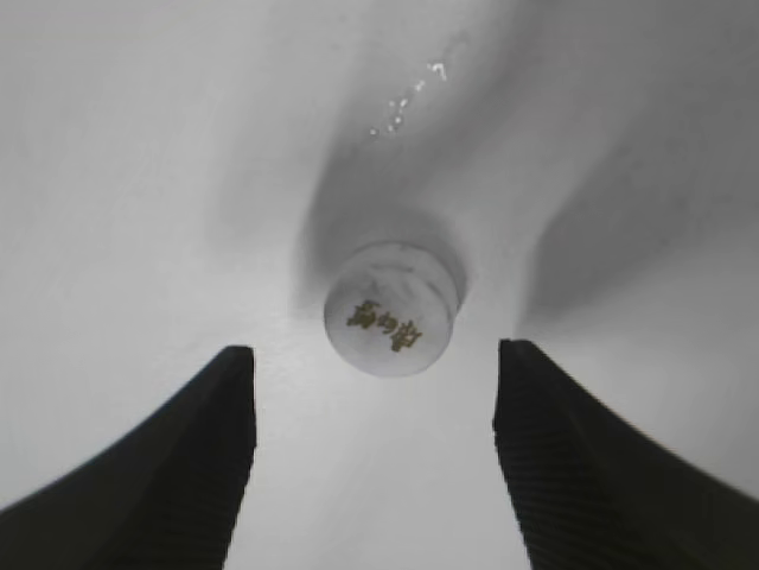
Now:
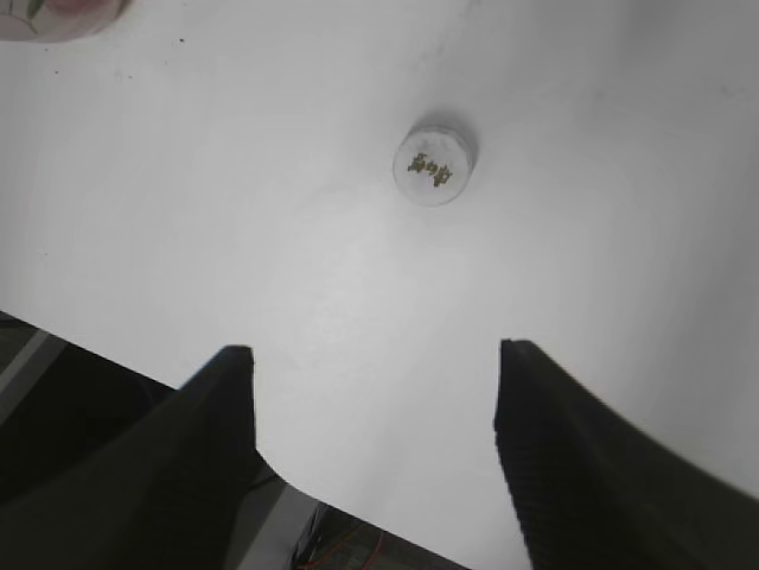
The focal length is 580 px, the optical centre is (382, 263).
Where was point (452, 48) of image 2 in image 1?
[416, 118]
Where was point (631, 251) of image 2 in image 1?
[719, 436]
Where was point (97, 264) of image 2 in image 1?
out of view
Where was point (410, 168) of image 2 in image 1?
[352, 321]
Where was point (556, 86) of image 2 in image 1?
[602, 184]
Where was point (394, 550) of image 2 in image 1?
hidden
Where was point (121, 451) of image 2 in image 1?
on the gripper
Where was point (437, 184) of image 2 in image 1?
[397, 347]
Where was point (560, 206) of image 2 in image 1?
[603, 367]
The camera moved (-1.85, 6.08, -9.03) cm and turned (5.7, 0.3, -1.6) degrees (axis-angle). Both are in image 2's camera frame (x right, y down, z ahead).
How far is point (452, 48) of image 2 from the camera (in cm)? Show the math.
Same point in image 1: (416, 118)
Lens distortion: small
Corrected for the turn = (416, 118) rotated by (-5.7, -0.3, 1.6) degrees = (415, 179)
Parallax in y = 179 − 48 = 131 px
Pixels from centre = 179 − 263 = -84 px
Depth = (focal length × move down − pixels from centre × move ahead) ÷ parallax = (580 × 6.08 − (-84) × (-9.03)) ÷ 131 = (3526.4 − 758.52) ÷ 131 = 2767.88 ÷ 131 = 21.1 cm
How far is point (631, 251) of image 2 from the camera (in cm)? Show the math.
Same point in image 1: (719, 436)
Lens distortion: small
Corrected for the turn = (719, 436) rotated by (-5.7, -0.3, 1.6) degrees = (721, 510)
Parallax in y = 510 − 251 = 259 px
Pixels from centre = 510 − 263 = 247 px
Depth = (focal length × move down − pixels from centre × move ahead) ÷ parallax = (580 × 6.08 − 247 × (-9.03)) ÷ 259 = (3526.4 − (-2230.41)) ÷ 259 = 5756.81 ÷ 259 = 22.2 cm
